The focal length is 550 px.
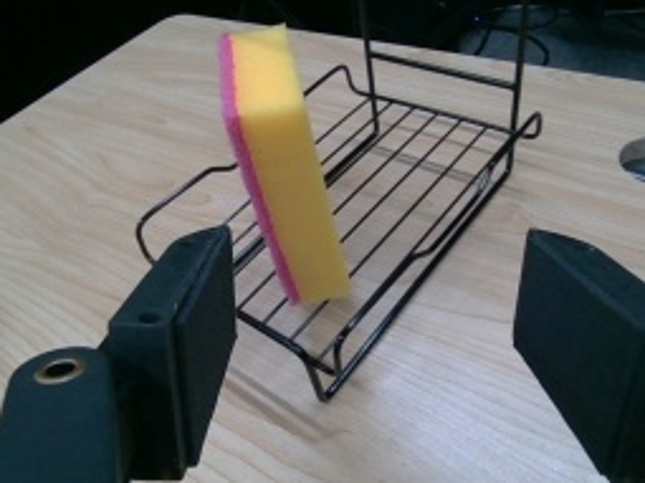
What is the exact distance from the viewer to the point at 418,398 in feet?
0.848

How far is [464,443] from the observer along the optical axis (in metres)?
0.239

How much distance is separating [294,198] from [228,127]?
39mm

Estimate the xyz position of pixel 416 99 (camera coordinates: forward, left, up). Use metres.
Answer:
(0.435, -0.074, 0.112)

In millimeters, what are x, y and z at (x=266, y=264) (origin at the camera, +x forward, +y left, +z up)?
(340, 34, -14)

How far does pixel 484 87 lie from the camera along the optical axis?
1.412 ft

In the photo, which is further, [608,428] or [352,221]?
[352,221]

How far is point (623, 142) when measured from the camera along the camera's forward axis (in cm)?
35.3

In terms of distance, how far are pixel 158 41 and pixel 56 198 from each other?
0.259 metres

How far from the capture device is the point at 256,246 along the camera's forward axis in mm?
351

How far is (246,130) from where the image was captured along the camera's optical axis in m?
0.193

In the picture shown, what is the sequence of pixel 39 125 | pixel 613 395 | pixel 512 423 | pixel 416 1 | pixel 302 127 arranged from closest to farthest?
pixel 613 395 → pixel 302 127 → pixel 512 423 → pixel 39 125 → pixel 416 1

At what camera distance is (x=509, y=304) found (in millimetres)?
285

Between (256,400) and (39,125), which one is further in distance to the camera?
(39,125)

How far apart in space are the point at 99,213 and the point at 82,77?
25.0 centimetres

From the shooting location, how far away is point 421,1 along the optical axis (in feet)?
4.929

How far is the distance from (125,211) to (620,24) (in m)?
1.823
